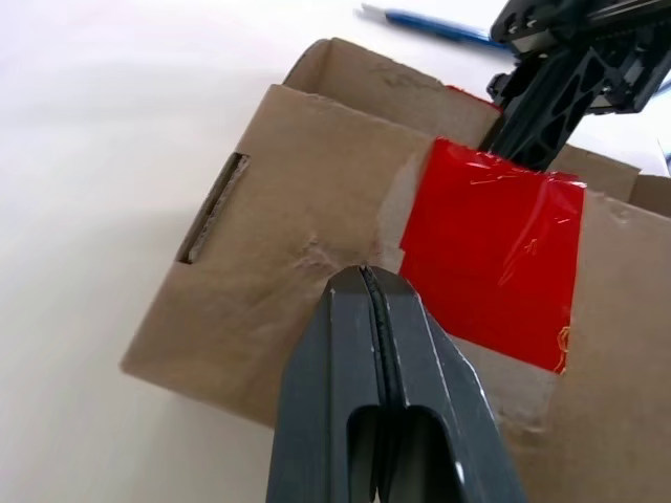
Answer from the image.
What is the distance between the point at (311,332) and the point at (527,58), measured point to point (centimetres)? Roughly is fine.
15
How far away from the viewer does the point at (527,58) sit (centimetres)? Roughly is fine.
16
The point at (272,184) is how far from the camera (centimetres)? Roughly is fine.
11
Can you tell me whether the point at (311,332) or the point at (232,281) is closer to the camera?
point at (311,332)
Taking depth into account, what's the distance between the point at (371,274) and the point at (560,201) (centimetres)? Roughly is fine.
6
